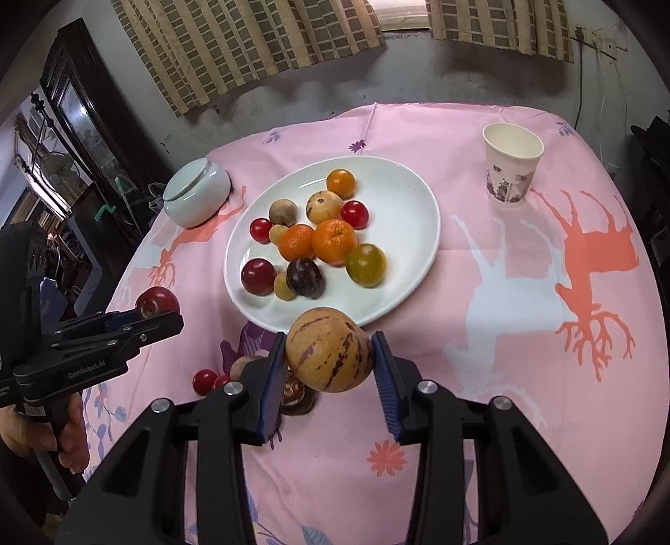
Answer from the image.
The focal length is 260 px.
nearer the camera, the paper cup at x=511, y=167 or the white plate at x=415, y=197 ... The paper cup.
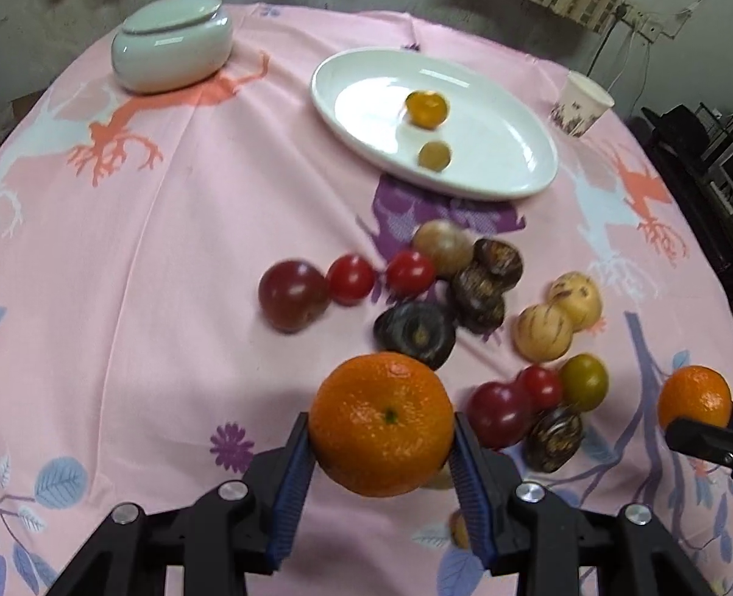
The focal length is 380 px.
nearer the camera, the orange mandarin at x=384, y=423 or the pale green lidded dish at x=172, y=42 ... The orange mandarin.
